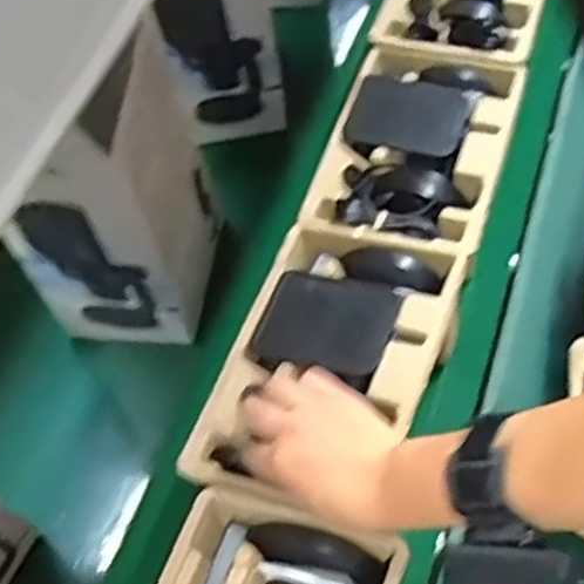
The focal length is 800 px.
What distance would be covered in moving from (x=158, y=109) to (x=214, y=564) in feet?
1.095

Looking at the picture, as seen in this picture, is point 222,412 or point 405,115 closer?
point 222,412

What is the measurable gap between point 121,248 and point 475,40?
38.6cm

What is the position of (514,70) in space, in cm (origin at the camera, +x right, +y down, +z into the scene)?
(20.3, -19.9, 73.8)

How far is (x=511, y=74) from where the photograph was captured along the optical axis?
0.736 metres

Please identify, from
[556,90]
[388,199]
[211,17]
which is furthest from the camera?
[556,90]

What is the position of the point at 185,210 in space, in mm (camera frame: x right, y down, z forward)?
(-85, -65, 700)

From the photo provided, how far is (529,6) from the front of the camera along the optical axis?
2.590 feet

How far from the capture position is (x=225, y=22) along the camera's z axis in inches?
31.12

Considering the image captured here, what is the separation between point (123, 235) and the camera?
60.9cm

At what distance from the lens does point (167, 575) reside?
0.512 metres

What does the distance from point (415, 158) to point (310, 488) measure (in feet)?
1.090

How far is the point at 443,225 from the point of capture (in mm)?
648

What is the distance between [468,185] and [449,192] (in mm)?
22

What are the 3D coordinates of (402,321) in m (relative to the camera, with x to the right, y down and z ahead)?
(0.082, 0.022, 0.587)

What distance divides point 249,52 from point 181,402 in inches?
13.99

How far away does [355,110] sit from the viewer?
72.9 cm

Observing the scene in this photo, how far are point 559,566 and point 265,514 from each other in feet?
0.705

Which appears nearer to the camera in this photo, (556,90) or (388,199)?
(388,199)

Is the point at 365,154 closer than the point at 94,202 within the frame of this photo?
No

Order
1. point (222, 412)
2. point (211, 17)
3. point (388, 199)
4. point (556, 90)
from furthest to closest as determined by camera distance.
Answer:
1. point (556, 90)
2. point (211, 17)
3. point (388, 199)
4. point (222, 412)

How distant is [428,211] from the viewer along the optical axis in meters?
0.660

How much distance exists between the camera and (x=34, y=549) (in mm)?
659
